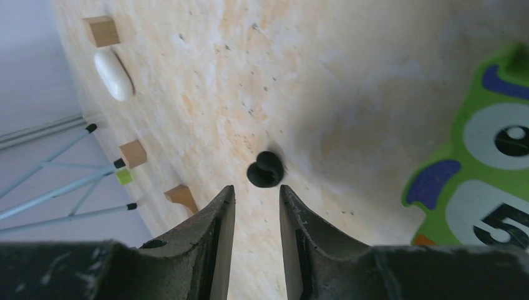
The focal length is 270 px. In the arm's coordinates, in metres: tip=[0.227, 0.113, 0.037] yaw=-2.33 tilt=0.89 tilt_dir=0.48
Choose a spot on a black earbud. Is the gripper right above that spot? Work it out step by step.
Black earbud: pixel (264, 170)
Spot straight below the gripper: (292, 168)
Offset right in the picture: about -0.015 m
Offset up in the picture: about -0.006 m
Picture right, in the arm's axes = (cos(yaw), sin(yaw)) = (cos(-2.33), sin(-2.33)) = (-0.688, -0.725)
Picture up, in the arm's axes = (-sin(yaw), cos(yaw)) = (0.725, -0.688)
Move = offset right * picture right + offset up * picture up = -0.015 * (-0.688, -0.725) + (-0.006) * (0.725, -0.688) = (0.006, 0.015) m
New position = tip + move = (0.227, 0.113) + (0.006, 0.015) = (0.233, 0.128) m
Length of the move = sqrt(0.006^2 + 0.015^2) = 0.016 m
Lined up (within 0.02 m)? 0.016 < 0.02, so yes
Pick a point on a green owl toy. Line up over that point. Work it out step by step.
Green owl toy: pixel (474, 181)
Spot straight below the gripper: (292, 168)
Offset right in the picture: about 0.081 m
Offset up in the picture: about 0.054 m (measured in the arm's xy plane; from this camera angle, the point appears below the landing spot)
Picture right, in the arm's axes = (cos(yaw), sin(yaw)) = (cos(-2.33), sin(-2.33)) = (-0.688, -0.725)
Picture up, in the arm's axes = (-sin(yaw), cos(yaw)) = (0.725, -0.688)
Move = offset right * picture right + offset up * picture up = 0.081 * (-0.688, -0.725) + 0.054 * (0.725, -0.688) = (-0.017, -0.096) m
New position = tip + move = (0.227, 0.113) + (-0.017, -0.096) = (0.210, 0.017) m
Length of the move = sqrt((-0.017)^2 + (-0.096)^2) = 0.097 m
Lined up before the move (within 0.02 m)? 0.097 >= 0.02, so no
